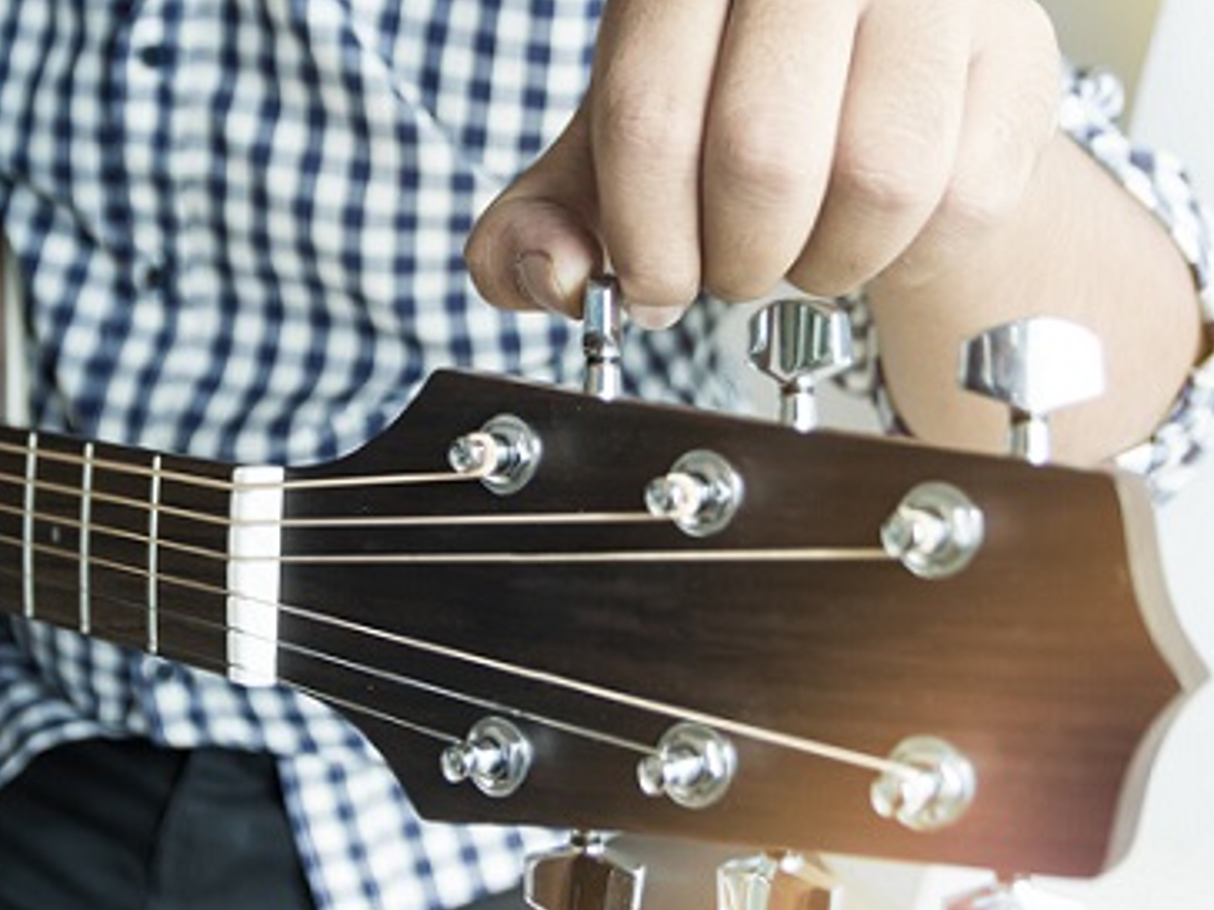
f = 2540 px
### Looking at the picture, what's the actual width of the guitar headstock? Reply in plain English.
It's about 77 millimetres across.

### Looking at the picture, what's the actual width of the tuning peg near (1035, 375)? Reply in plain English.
Something like 23 millimetres.

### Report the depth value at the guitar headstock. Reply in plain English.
The camera is 475 millimetres from the guitar headstock.

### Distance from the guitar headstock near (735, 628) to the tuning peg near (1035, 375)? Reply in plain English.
That's roughly 82 millimetres.

